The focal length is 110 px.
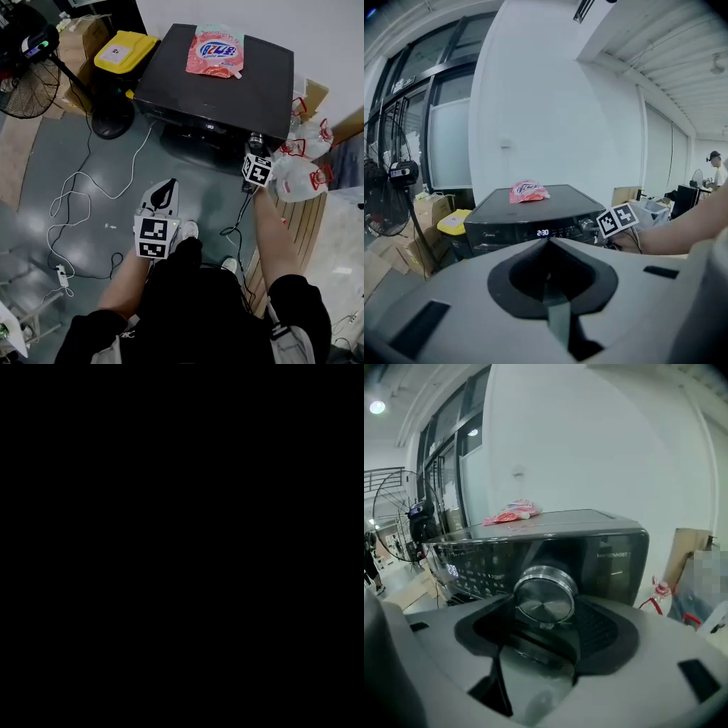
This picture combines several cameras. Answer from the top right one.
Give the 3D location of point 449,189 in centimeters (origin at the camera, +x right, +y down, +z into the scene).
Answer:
(-135.7, 9.9, 119.6)

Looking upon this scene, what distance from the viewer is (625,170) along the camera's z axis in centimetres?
128.1

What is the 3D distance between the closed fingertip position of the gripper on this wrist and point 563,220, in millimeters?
289

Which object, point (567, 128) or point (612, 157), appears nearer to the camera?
point (567, 128)

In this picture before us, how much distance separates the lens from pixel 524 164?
3.417 ft

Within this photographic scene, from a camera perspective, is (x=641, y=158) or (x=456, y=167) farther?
(x=641, y=158)

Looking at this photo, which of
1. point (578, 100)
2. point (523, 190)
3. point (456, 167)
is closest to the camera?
point (523, 190)

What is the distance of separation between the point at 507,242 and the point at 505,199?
0.885ft

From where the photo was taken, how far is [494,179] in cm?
101.5

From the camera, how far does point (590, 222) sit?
394mm

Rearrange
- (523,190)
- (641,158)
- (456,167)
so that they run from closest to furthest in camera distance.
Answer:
(523,190) < (456,167) < (641,158)

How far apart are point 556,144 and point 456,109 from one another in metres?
1.453

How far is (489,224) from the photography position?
337mm

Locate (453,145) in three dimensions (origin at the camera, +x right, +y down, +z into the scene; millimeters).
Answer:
(-1220, -493, 1127)

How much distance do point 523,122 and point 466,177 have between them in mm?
1027

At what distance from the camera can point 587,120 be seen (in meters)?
1.060

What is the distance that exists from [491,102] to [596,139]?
1.194 metres

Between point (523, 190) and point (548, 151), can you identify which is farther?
point (548, 151)

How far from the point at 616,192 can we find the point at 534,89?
1.587 metres

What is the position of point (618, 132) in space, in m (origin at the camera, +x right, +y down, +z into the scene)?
(0.937, -0.641, 1.160)

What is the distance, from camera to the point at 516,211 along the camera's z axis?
43.6 cm

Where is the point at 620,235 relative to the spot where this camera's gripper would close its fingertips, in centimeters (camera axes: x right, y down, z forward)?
(19.7, 9.2, 13.3)

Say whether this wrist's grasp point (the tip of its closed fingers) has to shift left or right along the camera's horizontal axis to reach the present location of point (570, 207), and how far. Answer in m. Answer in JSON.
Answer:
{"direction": "right", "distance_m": 0.101}

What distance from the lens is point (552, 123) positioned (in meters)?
1.006

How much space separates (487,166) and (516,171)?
297 mm

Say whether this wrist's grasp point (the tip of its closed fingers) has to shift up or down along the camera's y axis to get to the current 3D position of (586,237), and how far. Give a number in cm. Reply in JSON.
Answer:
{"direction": "down", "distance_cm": 17.8}

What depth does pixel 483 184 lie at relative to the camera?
3.259ft
